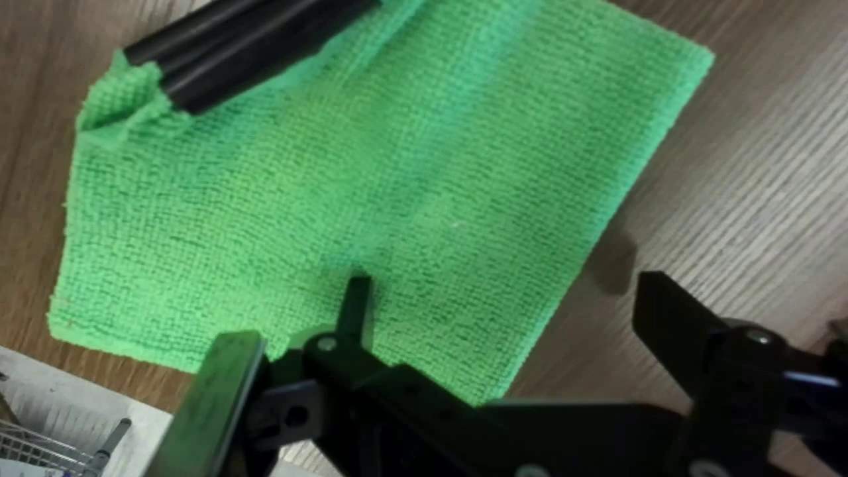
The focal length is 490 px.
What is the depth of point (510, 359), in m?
0.168
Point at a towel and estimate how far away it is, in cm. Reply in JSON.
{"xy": [398, 198], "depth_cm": 14.9}
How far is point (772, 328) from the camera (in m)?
0.172
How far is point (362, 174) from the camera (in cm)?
14.5
